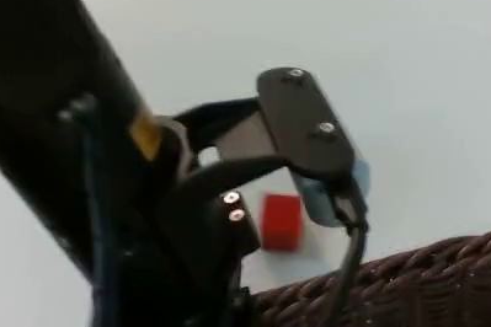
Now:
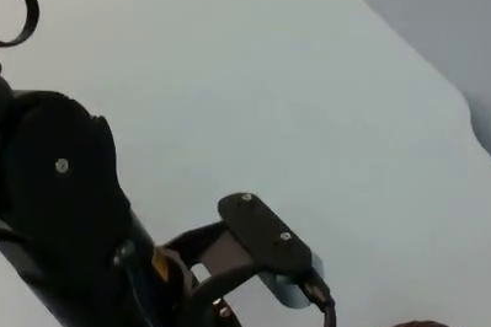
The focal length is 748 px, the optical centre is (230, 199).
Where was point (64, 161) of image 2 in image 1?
moved
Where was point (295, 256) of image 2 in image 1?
moved
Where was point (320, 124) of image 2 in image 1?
out of view
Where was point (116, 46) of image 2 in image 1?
[309, 7]
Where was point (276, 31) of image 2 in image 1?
out of view
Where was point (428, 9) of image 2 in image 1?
out of view
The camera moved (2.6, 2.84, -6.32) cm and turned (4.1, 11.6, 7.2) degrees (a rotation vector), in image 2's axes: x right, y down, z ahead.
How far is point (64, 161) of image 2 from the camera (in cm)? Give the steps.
In image 1: it moved, so can't triangulate
Depth ≈ 28.8 cm
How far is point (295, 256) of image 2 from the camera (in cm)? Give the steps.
In image 1: it moved, so can't triangulate
Depth ≈ 38.1 cm
